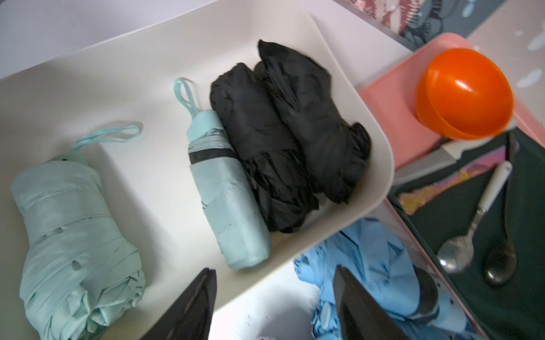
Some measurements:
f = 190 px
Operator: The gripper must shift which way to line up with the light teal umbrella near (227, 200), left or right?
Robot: I'm going with left.
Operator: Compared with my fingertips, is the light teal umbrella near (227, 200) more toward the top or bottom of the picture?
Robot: The light teal umbrella near (227, 200) is nearer the top of the picture than the fingertips.
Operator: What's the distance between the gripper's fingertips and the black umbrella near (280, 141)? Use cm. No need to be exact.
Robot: Close to 12 cm.
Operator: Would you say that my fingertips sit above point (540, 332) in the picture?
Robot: Yes.
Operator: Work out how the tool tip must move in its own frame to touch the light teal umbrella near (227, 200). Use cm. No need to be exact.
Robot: Measured from the fingertips in the gripper's own frame, the light teal umbrella near (227, 200) lies 5 cm to the left, 2 cm down and 9 cm forward.
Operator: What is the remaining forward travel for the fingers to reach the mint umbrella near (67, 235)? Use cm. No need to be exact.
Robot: Still 6 cm.
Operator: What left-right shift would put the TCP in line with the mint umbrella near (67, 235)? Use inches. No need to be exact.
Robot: For the mint umbrella near (67, 235): 7 in to the left.
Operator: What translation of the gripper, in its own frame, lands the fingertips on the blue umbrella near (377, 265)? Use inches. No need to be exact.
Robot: In the gripper frame, the offset from the fingertips to the blue umbrella near (377, 265) is 4 in to the right, 3 in down and 2 in forward.
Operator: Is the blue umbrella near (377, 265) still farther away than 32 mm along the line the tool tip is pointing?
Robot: Yes
